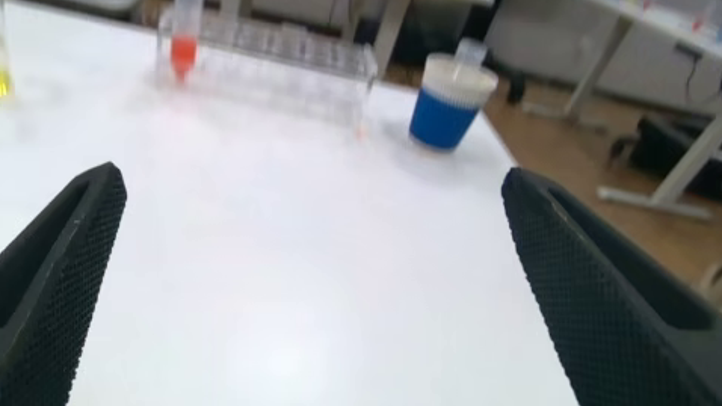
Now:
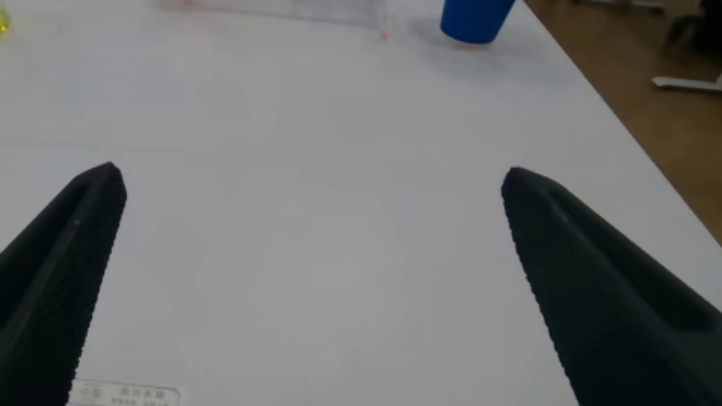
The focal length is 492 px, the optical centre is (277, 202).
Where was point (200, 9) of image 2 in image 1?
[191, 92]
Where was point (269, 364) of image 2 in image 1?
out of view
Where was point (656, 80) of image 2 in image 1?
[599, 191]
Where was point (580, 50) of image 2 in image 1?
[534, 156]
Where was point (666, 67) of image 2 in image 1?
[608, 179]
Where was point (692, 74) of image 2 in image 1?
[631, 189]
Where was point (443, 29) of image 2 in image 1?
[411, 134]
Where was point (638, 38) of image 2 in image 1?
[584, 151]
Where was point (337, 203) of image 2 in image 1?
[306, 289]
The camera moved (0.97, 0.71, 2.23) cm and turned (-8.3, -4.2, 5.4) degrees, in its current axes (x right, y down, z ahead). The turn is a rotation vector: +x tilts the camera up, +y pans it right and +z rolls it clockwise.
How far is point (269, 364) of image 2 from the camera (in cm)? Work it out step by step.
Match in image 1: out of view, so can't triangulate
Depth by eye ≈ 23.9 cm
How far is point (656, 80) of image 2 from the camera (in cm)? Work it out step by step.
Match in image 1: (599, 191)
Lens distortion: small
With the camera's turn undone = (599, 191) rotated by (8.3, 4.2, -5.4) degrees = (654, 82)
Disparity in x = 654 - 656 = -2 px, too small to triangulate
Depth by eye ≈ 202.1 cm
